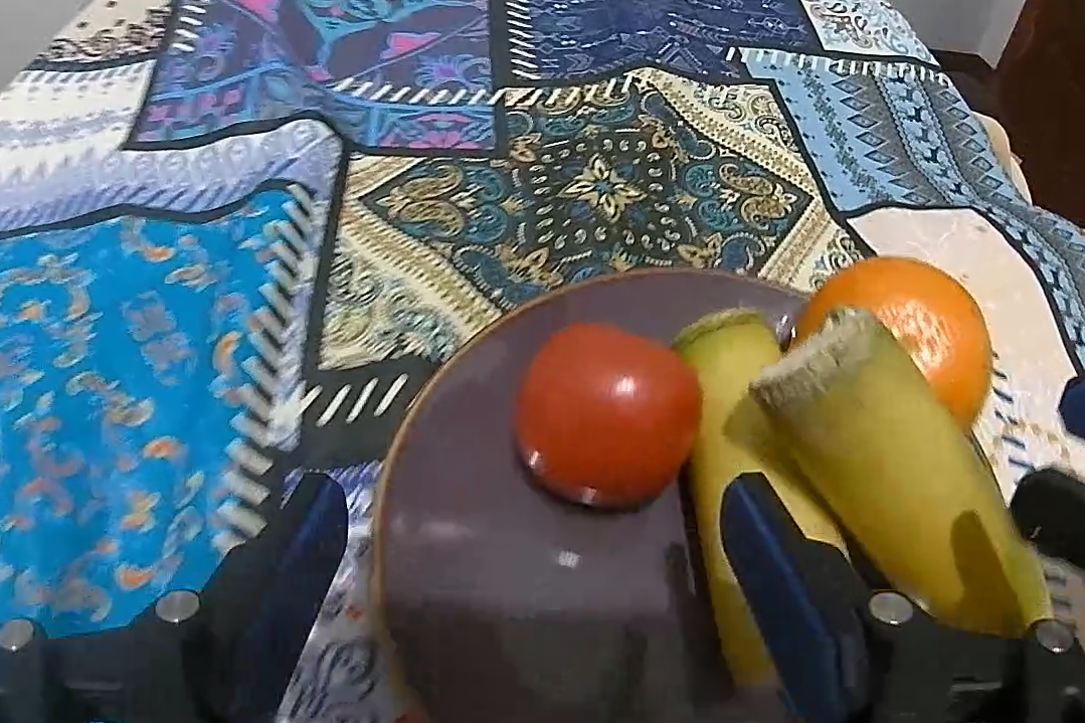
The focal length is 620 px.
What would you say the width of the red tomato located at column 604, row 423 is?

0.047 m

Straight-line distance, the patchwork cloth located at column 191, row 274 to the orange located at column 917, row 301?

0.255 m

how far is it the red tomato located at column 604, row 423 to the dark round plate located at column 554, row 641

0.058 m

